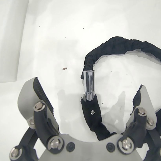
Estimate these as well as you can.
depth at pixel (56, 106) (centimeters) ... 18.7
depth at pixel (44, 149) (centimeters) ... 17.1
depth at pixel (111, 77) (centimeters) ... 18.0
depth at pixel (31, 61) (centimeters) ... 22.1
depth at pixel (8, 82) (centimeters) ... 21.8
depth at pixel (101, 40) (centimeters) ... 20.2
